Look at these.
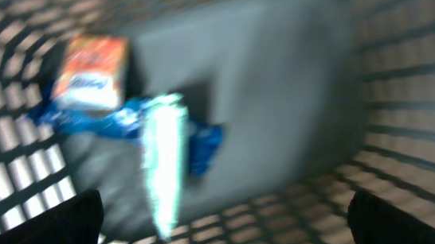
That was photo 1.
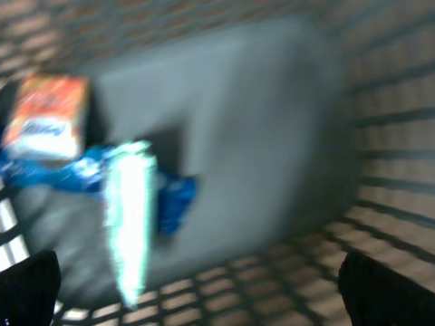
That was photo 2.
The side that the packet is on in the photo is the left.
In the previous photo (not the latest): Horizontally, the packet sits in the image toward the left.
